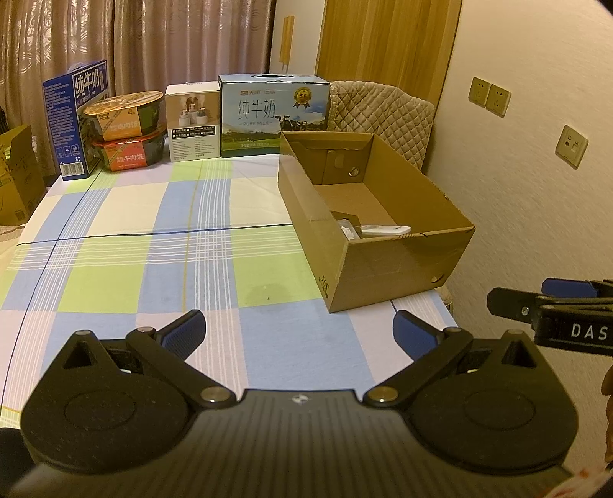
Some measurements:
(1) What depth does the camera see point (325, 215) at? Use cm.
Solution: 34.6 centimeters
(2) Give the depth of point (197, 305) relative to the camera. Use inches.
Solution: 14.4 inches
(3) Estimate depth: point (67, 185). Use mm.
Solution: 537 millimeters
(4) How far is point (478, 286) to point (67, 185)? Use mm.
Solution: 1270 millimeters
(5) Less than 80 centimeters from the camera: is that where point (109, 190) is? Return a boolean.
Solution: True
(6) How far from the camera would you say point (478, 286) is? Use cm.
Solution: 82.8 centimeters
